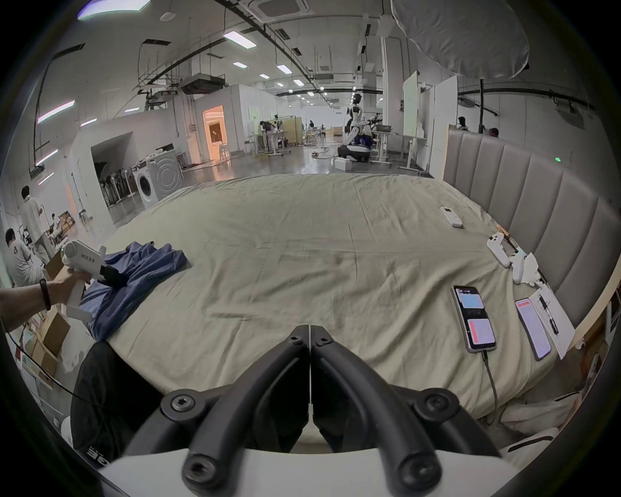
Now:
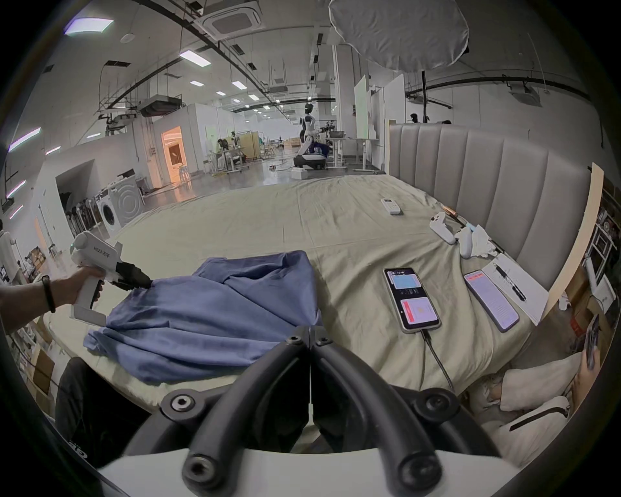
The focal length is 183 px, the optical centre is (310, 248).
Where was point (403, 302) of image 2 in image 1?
[469, 321]
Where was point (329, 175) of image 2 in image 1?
[373, 169]
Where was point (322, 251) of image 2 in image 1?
[393, 257]
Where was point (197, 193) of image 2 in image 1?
[237, 173]
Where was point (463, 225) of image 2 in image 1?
[515, 249]
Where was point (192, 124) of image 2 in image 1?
[235, 104]
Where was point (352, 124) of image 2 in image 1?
[398, 119]
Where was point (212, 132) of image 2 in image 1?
[255, 113]
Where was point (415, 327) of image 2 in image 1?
[477, 348]
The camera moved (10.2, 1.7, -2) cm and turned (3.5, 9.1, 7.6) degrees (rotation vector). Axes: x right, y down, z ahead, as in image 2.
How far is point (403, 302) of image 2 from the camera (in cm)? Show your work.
Match in image 1: (469, 321)
Lens distortion: too large to triangulate
Estimated depth ≈ 28.9 cm
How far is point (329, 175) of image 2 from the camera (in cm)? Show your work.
Match in image 1: (373, 169)
Lens distortion: too large to triangulate
Estimated depth ≈ 338.7 cm
